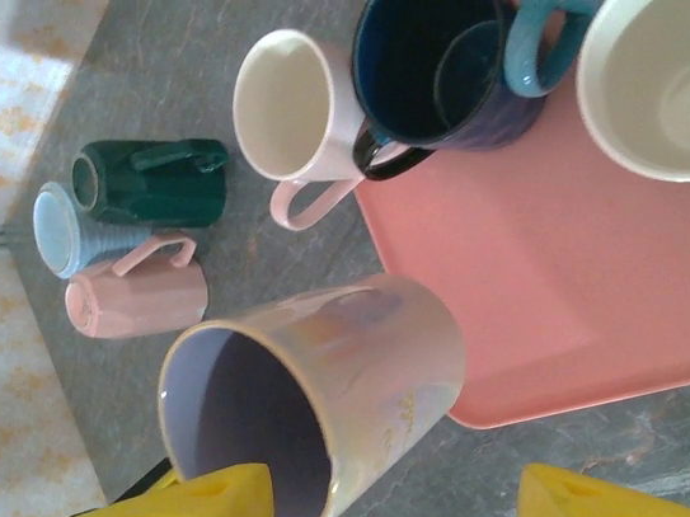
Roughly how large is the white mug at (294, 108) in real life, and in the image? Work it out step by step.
True size: about 11.5 cm
Edge pixels: (274, 31), (323, 215)
Apparent size = sqrt((323 - 274)^2 + (215 - 31)^2) = 190 px
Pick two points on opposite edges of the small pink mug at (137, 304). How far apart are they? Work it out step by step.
True size: about 7.8 cm
Edge pixels: (125, 256), (146, 334)
Apparent size = sqrt((146 - 125)^2 + (334 - 256)^2) = 81 px
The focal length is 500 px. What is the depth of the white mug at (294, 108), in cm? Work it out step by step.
Distance = focal length * true size / apparent size = 500 * 11.5 / 190 = 30.3 cm
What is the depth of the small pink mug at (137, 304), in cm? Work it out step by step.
Distance = focal length * true size / apparent size = 500 * 7.8 / 81 = 48.1 cm
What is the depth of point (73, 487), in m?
0.79
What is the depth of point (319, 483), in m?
0.21
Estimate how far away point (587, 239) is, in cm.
29.6
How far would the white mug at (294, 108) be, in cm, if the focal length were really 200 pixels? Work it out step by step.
Distance = focal length * true size / apparent size = 200 * 11.5 / 190 = 12.1 cm
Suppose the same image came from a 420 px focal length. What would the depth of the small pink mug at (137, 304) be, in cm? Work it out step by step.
Distance = focal length * true size / apparent size = 420 * 7.8 / 81 = 40.4 cm
